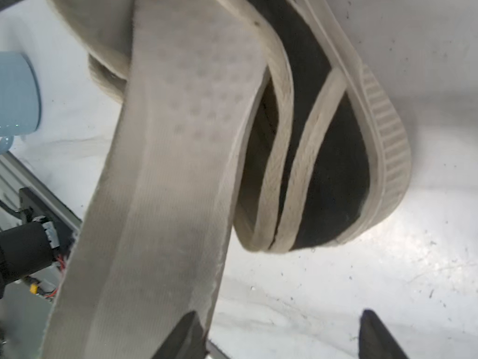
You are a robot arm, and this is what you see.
wrist-cam vertical offset from the gripper's centerline to the insole @ (149, 251) (centimeters; positive means up): 0.3
the insole @ (149, 251) forward distance from tips along the approach axis (centimeters): 2.8
the insole @ (149, 251) horizontal side vs hand: left
